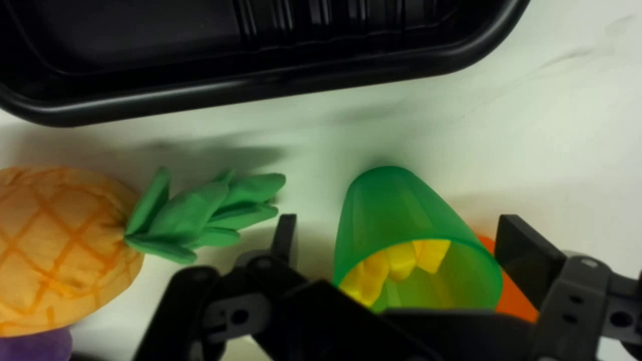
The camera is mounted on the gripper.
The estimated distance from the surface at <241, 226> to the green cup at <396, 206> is nine centimetres.
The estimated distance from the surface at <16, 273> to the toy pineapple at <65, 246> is two centimetres.
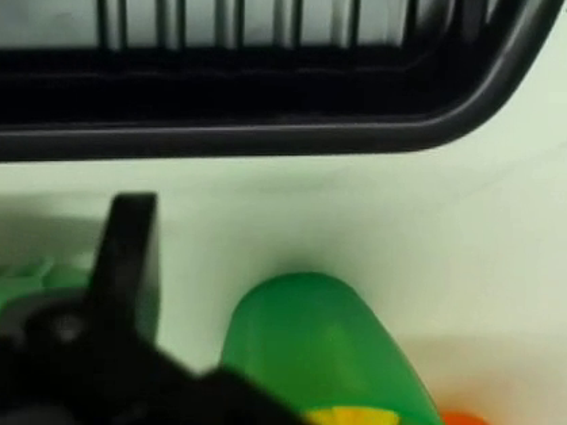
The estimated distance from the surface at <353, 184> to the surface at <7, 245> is twelve centimetres.
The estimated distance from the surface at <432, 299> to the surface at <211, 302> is eight centimetres.
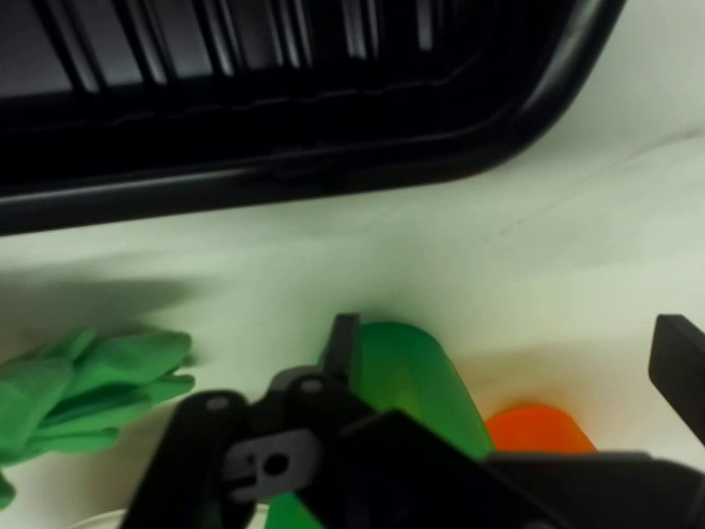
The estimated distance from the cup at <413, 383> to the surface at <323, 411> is six centimetres.
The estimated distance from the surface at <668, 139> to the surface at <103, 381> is eighteen centimetres.
